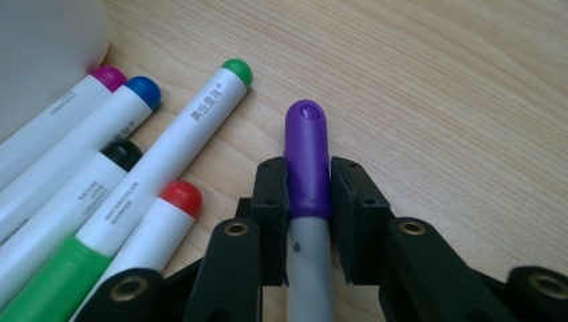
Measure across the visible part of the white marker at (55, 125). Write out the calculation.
Actual span ≈ 1.2 cm
Edges: (43, 111), (64, 135)
Apparent span = √((64 − 43)² + (135 − 111)²) = 32 px
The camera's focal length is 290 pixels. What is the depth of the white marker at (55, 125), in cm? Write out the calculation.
Distance from the camera = focal length × actual span / apparent span = 290 × 1.2 / 32 = 10.9 cm
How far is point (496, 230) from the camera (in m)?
0.108
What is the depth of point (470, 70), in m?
0.136
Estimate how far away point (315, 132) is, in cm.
9.5
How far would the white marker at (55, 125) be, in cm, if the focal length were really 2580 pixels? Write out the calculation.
Distance from the camera = focal length × actual span / apparent span = 2580 × 1.2 / 32 = 96.8 cm
